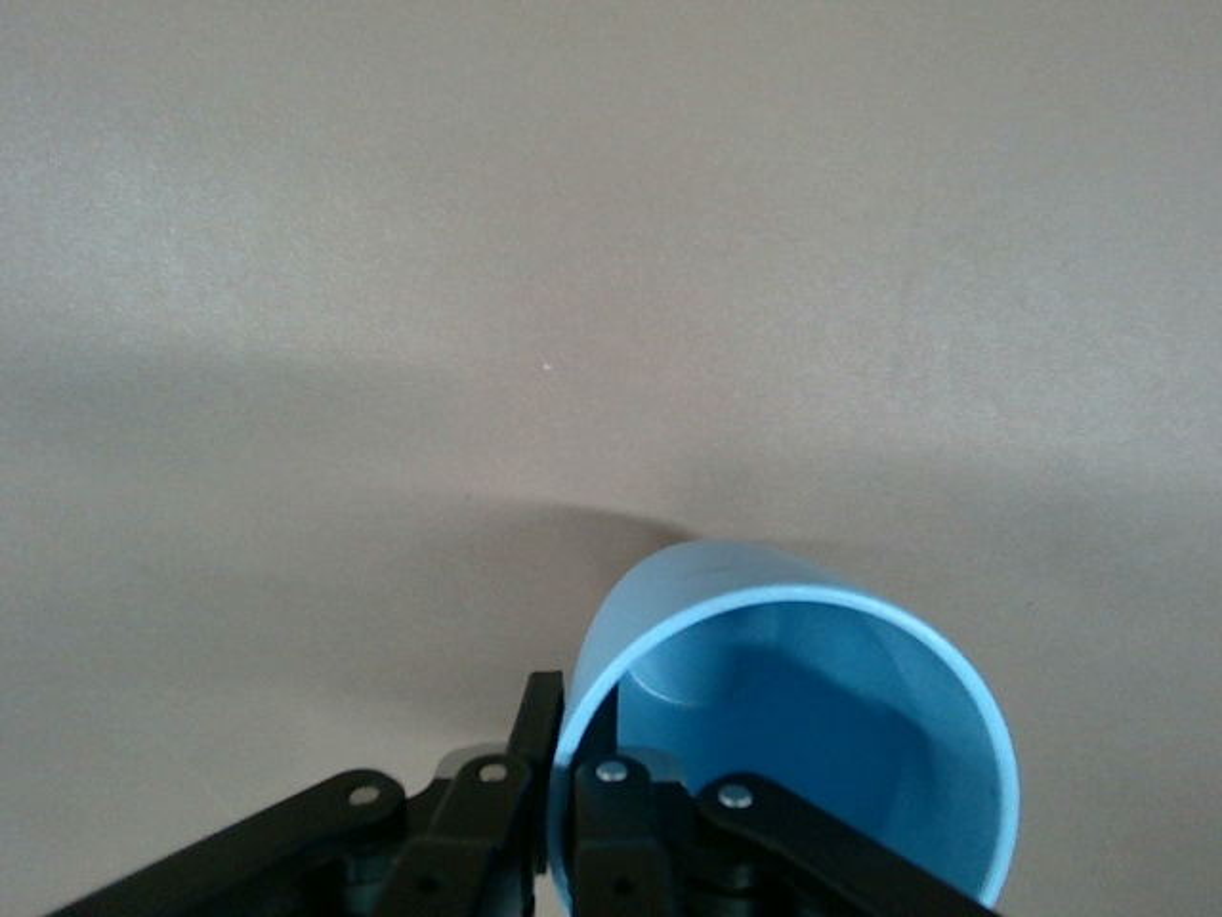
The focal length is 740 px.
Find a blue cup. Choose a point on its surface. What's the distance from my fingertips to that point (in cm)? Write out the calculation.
Where the fingertips would meet: at (570, 746), depth: about 16.4 cm
Blue cup: at (749, 660), depth: about 23.0 cm
Forward = object depth - fingertip depth = 23.0 - 16.4 = 6.6 cm
Right of the fingertips: about 5.1 cm
Down from the fingertips: about -0.2 cm
Total distance = sqrt(forward^2 + right^2 + down^2) = sqrt(6.6^2 + 5.1^2 + (-0.2)^2) = 8.3 cm
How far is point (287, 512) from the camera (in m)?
0.22
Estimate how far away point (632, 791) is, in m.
0.12
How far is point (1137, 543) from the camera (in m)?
0.23
